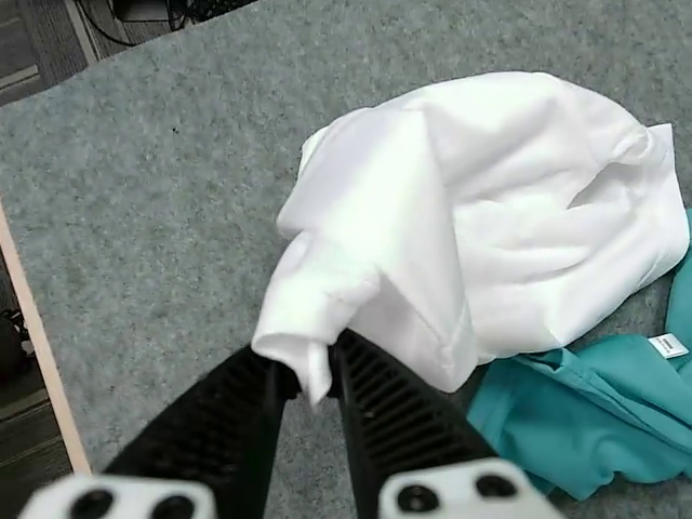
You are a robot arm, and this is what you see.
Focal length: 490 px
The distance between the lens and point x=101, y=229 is 0.316 metres.
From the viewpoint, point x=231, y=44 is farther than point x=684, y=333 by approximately 0.077 metres.
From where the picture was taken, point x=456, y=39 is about 0.324 metres away.
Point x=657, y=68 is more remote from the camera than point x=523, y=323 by 0.096 metres.
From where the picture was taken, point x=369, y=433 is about 0.091 metres away.
